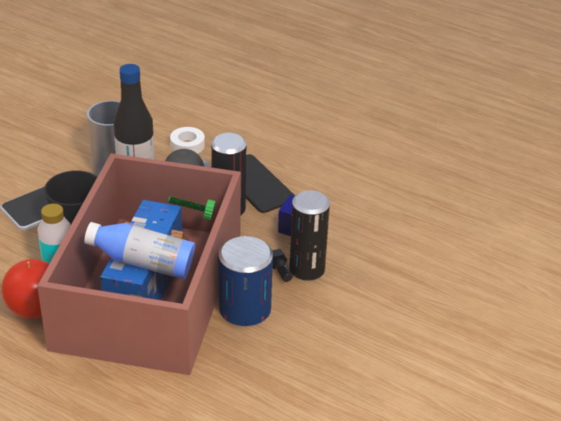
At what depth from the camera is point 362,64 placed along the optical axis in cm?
207.9

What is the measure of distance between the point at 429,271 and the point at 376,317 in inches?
5.16

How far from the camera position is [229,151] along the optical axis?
1618mm

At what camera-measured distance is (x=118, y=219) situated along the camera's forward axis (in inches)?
66.40

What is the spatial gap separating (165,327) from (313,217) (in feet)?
0.880

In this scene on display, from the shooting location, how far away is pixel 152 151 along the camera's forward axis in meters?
1.687

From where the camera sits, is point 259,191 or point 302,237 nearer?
point 302,237

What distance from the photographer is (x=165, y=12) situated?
2.218 m

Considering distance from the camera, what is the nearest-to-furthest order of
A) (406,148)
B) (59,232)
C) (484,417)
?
(484,417), (59,232), (406,148)

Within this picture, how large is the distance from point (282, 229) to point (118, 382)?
0.381m

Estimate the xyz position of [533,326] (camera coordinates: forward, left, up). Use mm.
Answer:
(1536, -358, -164)

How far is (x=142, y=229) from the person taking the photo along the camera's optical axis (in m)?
1.455

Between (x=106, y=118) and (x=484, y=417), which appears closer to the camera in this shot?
(x=484, y=417)

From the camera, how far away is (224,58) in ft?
6.832

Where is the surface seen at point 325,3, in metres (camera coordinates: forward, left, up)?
(2.269, -0.093, 0.433)

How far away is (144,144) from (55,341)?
35.7 cm

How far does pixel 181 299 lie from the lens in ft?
5.098
